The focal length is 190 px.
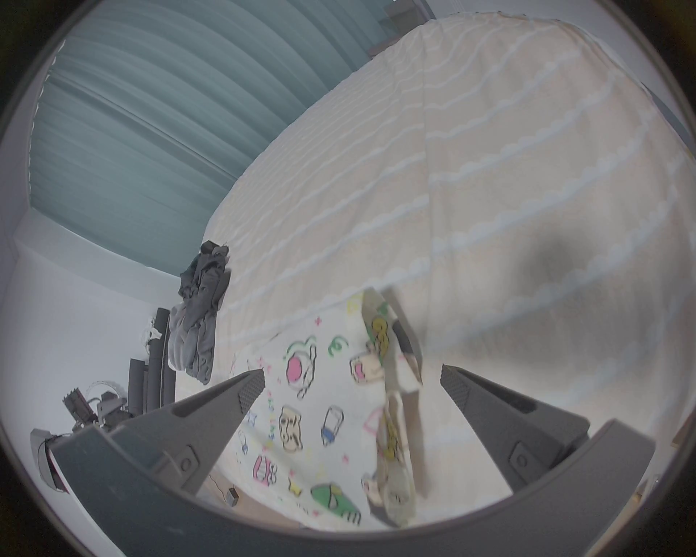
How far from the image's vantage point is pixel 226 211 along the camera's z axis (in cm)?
89.5

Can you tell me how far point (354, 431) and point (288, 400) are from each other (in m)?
0.095

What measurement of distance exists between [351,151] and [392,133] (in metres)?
0.092

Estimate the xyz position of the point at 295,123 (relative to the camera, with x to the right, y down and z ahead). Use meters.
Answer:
(-0.269, -0.811, 0.790)

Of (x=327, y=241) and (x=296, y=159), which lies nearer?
(x=327, y=241)

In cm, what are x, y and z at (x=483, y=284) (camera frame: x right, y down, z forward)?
(11.6, 0.5, 14.0)

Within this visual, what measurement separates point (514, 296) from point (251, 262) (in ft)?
1.569

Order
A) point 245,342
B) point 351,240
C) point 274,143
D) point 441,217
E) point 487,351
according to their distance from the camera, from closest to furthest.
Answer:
point 487,351, point 441,217, point 351,240, point 245,342, point 274,143

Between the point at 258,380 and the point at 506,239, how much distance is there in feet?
0.707

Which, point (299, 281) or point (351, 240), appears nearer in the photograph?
point (351, 240)

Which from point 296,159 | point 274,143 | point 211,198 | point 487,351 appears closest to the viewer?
point 487,351

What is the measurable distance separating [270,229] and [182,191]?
5.255 ft

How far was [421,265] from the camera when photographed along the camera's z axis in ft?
0.590

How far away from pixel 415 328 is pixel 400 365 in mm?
38

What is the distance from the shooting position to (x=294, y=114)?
1.014m

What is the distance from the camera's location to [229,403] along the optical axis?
0.193ft

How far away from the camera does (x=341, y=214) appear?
0.278m

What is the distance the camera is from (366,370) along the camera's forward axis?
143 millimetres

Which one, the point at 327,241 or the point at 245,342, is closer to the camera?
the point at 327,241

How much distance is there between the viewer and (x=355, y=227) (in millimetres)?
249

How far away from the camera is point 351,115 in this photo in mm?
412

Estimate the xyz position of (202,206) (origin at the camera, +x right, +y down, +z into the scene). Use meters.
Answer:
(-1.333, -0.667, 1.401)

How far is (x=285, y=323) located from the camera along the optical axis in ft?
0.891
